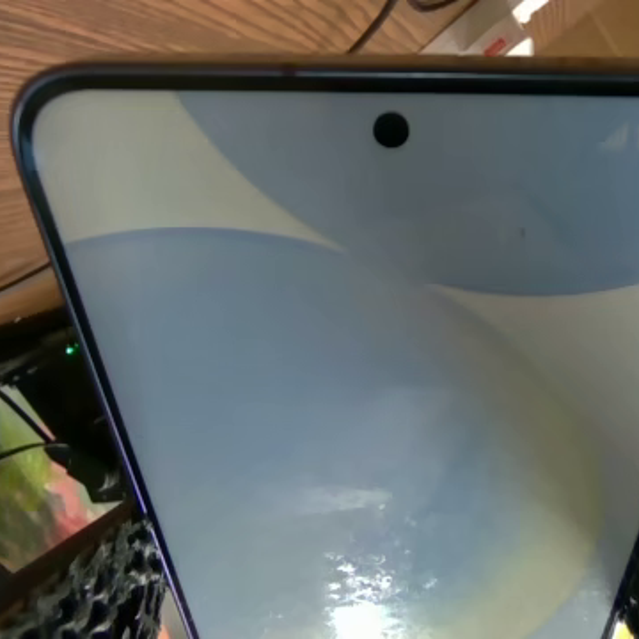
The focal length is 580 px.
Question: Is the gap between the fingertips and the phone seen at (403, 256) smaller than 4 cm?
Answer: No

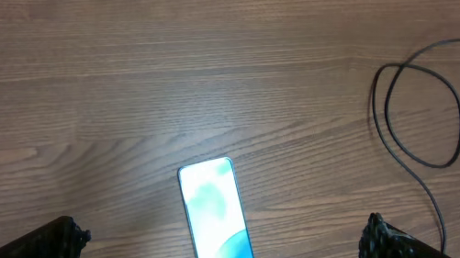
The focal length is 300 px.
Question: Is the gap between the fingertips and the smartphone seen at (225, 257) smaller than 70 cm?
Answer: Yes

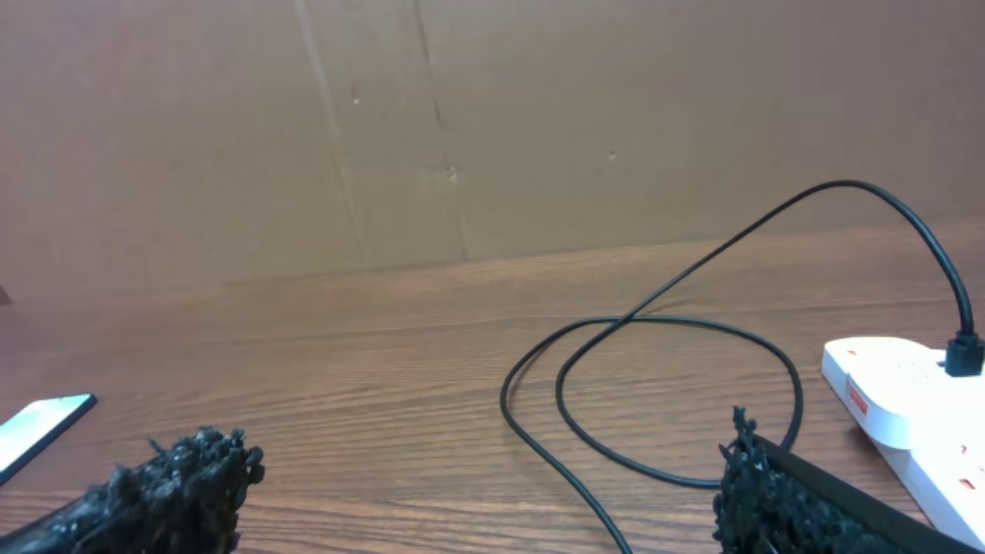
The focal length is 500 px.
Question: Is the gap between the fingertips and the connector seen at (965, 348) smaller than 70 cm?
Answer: Yes

